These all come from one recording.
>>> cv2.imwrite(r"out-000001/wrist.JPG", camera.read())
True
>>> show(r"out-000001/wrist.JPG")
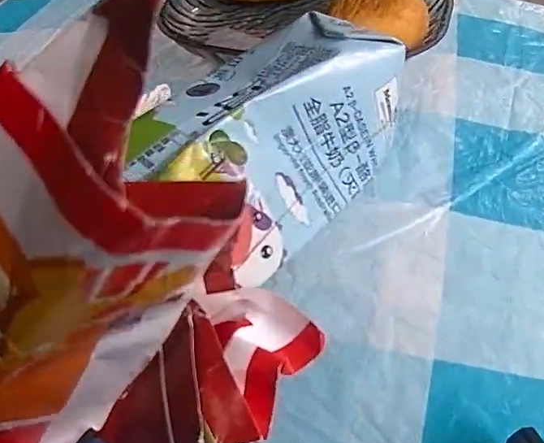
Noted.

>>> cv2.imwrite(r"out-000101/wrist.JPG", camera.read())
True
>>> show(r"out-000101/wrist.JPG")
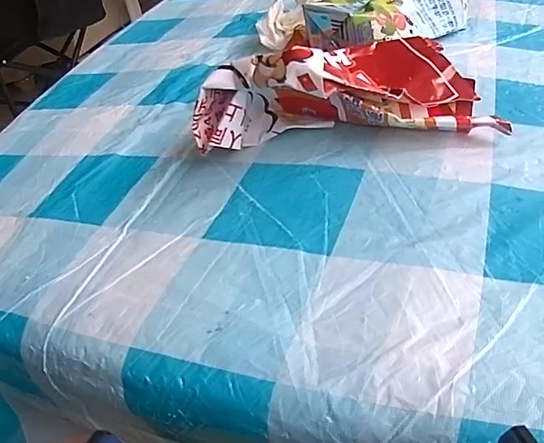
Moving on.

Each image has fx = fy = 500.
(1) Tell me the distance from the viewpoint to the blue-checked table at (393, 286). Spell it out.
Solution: sixteen centimetres
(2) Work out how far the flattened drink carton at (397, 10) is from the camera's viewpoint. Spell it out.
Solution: twenty-eight centimetres
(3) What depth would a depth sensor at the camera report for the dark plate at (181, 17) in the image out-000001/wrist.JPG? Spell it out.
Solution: twenty-five centimetres
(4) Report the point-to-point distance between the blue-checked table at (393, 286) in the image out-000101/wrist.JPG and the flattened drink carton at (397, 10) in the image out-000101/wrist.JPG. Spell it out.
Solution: twenty centimetres
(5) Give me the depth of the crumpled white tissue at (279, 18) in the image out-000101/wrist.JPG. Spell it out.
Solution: thirty-three centimetres
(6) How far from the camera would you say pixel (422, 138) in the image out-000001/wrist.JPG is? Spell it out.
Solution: eighteen centimetres
